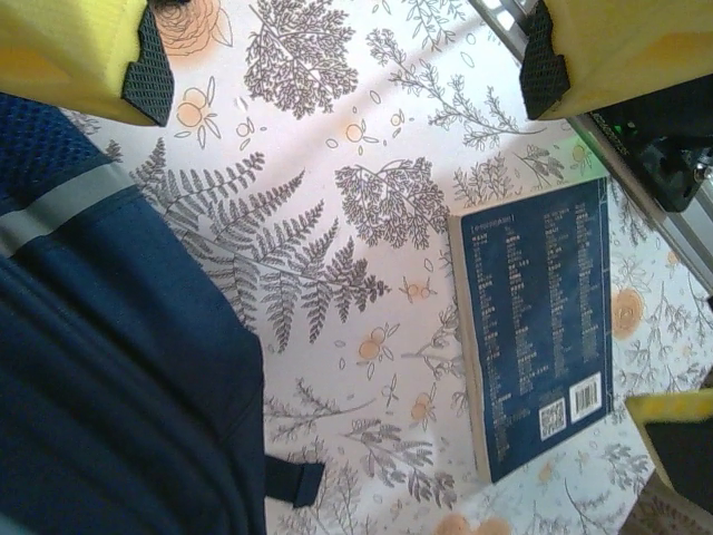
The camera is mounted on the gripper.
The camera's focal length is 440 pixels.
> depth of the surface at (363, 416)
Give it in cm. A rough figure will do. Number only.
26
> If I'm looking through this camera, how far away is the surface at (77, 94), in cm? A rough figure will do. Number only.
7
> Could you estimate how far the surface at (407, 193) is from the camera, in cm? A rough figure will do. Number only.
25
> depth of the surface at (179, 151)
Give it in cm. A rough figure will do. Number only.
20
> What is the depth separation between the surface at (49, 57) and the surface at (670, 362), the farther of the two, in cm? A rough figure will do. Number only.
31
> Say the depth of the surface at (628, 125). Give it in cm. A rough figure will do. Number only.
29
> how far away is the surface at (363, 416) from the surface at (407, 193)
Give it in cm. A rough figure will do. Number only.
13
